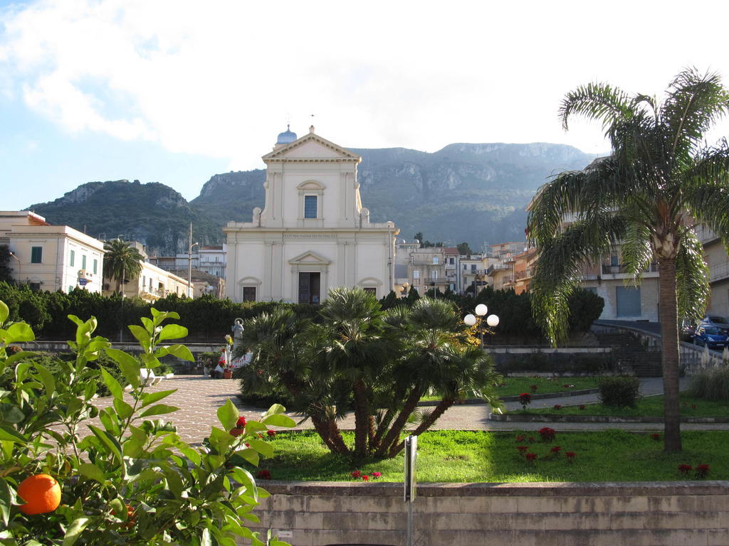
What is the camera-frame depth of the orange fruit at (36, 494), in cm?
249.4
